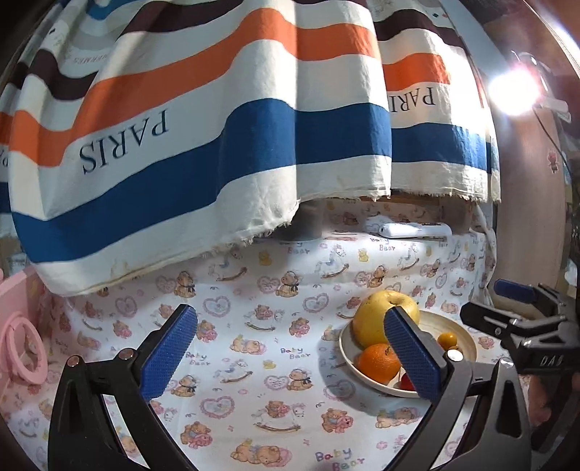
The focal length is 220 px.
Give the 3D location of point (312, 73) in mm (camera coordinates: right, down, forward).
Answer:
(29, -209, 216)

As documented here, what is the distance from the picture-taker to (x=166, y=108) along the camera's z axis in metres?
0.193

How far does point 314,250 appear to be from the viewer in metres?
0.284

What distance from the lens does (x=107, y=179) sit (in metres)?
0.186

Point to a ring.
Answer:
[21,348]

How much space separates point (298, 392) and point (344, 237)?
0.709ft

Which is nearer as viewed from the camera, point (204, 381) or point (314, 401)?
point (314, 401)

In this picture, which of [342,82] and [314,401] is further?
[342,82]

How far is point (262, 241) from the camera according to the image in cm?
29.0

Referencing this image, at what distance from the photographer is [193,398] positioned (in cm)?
18.0

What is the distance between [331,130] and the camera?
231mm

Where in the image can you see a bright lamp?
[513,92]

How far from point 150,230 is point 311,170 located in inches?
7.36

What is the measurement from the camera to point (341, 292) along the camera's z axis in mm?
300

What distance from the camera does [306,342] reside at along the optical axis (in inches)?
11.67

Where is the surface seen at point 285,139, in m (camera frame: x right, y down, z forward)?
(-0.003, -0.091, 0.182)

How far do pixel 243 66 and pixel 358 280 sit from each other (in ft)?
0.980

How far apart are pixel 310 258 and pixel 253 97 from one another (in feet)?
0.644
